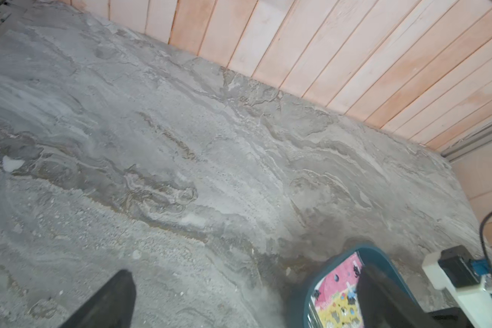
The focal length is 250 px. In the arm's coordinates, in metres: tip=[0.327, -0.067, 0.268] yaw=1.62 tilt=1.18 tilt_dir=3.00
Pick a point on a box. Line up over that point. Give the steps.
Box: at (301, 311)
Going straight down, the gripper lands at: (152, 324)
Offset right in the picture ≈ 0.160 m
Offset up in the picture ≈ 0.012 m
Picture right, in the arm's axes = (cos(yaw), sin(yaw)) = (cos(1.62), sin(1.62)) = (-0.049, 0.999)
Picture up, in the arm's axes = (-sin(yaw), cos(yaw)) = (-0.999, -0.049)
Move = offset right × picture right + offset up × picture up = 0.160 × (-0.049, 0.999) + 0.012 × (-0.999, -0.049) = (-0.020, 0.159) m
New position = tip + move = (0.327, -0.067) + (-0.020, 0.159) = (0.307, 0.092) m
Distance to move = √((-0.020)² + 0.159²) = 0.160 m
Lined up already (within 0.02 m)? 0.160 ≥ 0.02, so no
